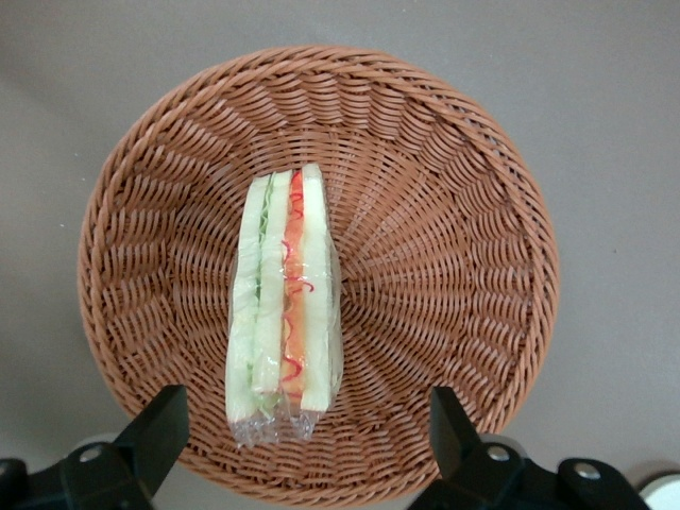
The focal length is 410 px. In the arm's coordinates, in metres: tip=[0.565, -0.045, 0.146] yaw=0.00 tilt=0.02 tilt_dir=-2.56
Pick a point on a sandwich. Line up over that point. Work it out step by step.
Sandwich: at (284, 308)
Where the gripper would land: (317, 363)
Gap right in the picture: about -0.017 m
Gap up in the picture: about 0.022 m
Picture right, in the arm's axes = (cos(yaw), sin(yaw)) = (cos(0.00), sin(0.00)) = (1.000, 0.000)
Picture up, in the arm's axes = (-sin(yaw), cos(yaw)) = (0.000, 1.000)
Move = gap right * picture right + gap up * picture up = -0.017 * (1.000, 0.000) + 0.022 * (0.000, 1.000) = (-0.017, 0.022) m
New position = tip + move = (0.565, -0.045) + (-0.017, 0.022) = (0.548, -0.023) m
Length of the move = sqrt((-0.017)^2 + 0.022^2) = 0.028 m
Lined up already (within 0.02 m)? 0.028 >= 0.02, so no
